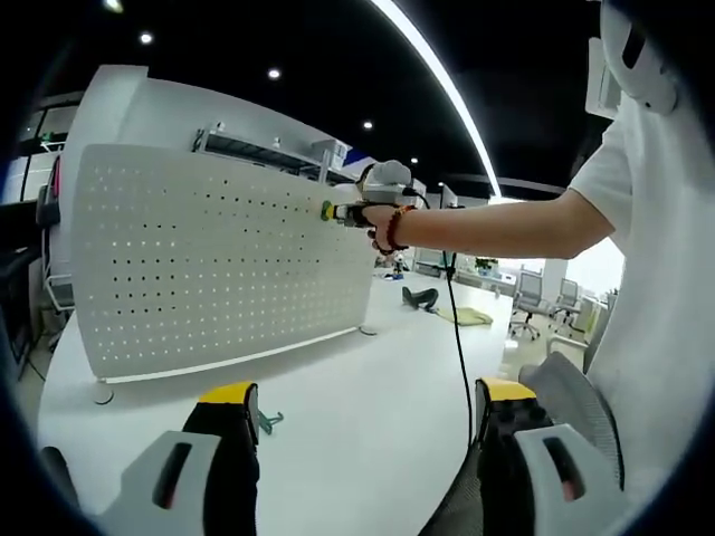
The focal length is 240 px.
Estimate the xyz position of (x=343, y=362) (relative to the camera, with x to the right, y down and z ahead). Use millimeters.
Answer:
(-44, 198, 498)

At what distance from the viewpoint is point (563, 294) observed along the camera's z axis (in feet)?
11.229

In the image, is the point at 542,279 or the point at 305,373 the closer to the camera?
the point at 305,373

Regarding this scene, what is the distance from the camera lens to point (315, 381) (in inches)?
16.13

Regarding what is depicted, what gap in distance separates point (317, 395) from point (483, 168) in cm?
544.0

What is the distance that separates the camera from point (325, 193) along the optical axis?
1.613 feet

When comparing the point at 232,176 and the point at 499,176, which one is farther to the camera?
the point at 499,176

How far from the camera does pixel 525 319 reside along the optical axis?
3600 millimetres

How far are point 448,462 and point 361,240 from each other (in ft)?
1.778

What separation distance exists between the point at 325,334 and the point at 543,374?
1.675ft

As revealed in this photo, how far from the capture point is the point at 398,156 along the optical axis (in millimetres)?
4657

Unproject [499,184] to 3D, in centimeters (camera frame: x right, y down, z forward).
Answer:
(317.4, -205.3, 455.9)

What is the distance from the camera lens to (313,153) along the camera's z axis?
3.022 metres

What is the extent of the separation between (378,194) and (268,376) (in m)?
0.382

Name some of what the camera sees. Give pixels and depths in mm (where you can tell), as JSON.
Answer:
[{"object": "white perforated mounting plate", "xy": [212, 258], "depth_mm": 334}, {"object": "small green hook", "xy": [267, 421], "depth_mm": 262}, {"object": "black cable", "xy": [459, 336]}, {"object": "white table", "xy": [369, 391], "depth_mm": 406}]

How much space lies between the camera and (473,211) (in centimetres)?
27.4

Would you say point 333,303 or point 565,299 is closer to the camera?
point 333,303

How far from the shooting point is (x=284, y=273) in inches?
18.05
